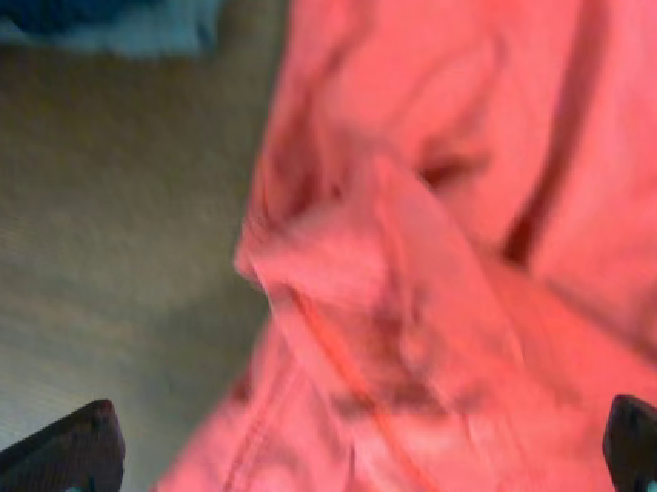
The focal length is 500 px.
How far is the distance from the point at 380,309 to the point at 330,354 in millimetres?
26

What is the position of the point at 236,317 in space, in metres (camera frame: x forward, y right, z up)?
(0.228, -0.041, -0.032)

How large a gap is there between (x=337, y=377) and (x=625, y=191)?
0.549ft

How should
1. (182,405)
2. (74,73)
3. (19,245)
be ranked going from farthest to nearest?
(74,73)
(19,245)
(182,405)

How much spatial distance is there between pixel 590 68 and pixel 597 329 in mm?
136

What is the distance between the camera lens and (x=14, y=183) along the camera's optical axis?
24.7 cm

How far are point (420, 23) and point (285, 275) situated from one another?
0.503ft

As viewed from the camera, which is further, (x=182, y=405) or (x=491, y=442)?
(x=182, y=405)

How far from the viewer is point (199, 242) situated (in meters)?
0.237

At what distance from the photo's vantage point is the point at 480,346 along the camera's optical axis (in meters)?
0.181

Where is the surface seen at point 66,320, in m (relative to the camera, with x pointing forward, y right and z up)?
(0.230, -0.116, -0.033)

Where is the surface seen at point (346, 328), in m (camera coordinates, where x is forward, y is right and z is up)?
(0.191, 0.007, -0.031)

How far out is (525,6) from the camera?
0.260 metres

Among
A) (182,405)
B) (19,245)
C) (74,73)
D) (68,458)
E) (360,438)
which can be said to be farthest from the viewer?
(74,73)

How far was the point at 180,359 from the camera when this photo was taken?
22.4 cm

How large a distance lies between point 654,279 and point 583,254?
35mm

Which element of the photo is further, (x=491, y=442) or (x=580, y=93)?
(x=580, y=93)

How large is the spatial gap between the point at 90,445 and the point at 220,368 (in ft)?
0.446

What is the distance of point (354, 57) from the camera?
248 millimetres

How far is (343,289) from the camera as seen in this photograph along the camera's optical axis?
0.196 metres

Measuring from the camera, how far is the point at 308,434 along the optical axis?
0.191 metres

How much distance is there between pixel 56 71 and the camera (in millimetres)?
261

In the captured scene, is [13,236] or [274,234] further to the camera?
[13,236]
